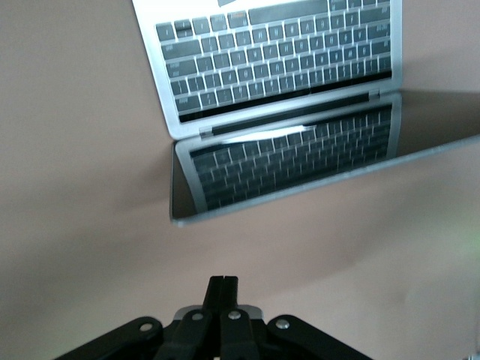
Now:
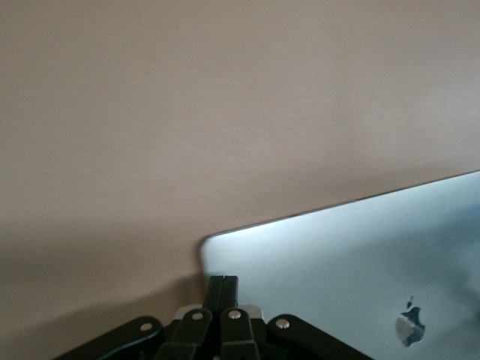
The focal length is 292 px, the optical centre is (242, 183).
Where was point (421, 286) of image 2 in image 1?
out of view
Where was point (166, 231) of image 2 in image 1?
out of view
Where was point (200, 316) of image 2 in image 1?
on the gripper
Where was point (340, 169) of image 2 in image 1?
out of view
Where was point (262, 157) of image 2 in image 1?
out of view
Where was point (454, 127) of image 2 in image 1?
out of view
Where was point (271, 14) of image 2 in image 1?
out of view
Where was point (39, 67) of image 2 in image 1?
out of view
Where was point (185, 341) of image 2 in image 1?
on the gripper
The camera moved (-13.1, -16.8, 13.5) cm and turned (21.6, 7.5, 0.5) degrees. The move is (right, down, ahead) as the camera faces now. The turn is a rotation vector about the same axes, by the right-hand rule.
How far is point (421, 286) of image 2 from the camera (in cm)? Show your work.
Match in image 1: out of view, so can't triangulate
Depth by eye ≈ 24.4 cm
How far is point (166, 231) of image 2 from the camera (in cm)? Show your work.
Match in image 1: out of view, so can't triangulate
Depth by eye ≈ 18.0 cm
